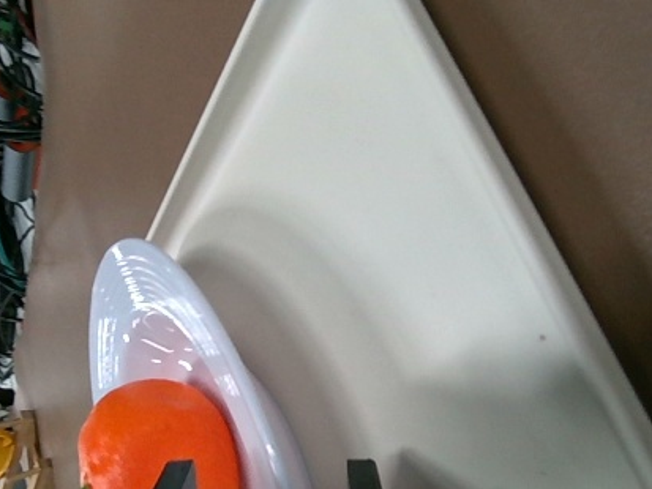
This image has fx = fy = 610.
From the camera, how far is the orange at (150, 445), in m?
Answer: I'd say 0.21 m.
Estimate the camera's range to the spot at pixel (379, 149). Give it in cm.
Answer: It's 16 cm away.
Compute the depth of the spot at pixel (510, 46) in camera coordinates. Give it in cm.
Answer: That's 13 cm.
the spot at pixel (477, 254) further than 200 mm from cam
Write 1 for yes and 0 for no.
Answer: 0
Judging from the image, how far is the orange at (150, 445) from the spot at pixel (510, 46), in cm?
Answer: I'd say 17 cm.
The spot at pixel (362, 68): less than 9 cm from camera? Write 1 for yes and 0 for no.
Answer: 0
